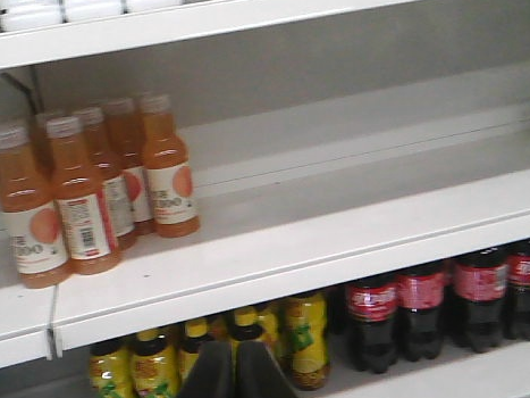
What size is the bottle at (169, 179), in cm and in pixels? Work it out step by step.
Real size ≈ 19.8 cm
Endpoints: (152, 95), (181, 235)
Size in the image = √((181 - 152)² + (235 - 95)²) = 143 px
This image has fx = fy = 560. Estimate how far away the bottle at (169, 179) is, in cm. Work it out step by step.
Distance = focal length × real size / size in the image = 560 × 19.8 / 143 = 77.5 cm
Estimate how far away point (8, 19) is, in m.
0.581
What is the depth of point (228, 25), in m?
0.541
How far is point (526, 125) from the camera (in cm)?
105.4
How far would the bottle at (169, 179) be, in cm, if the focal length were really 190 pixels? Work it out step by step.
Distance = focal length × real size / size in the image = 190 × 19.8 / 143 = 26.3 cm
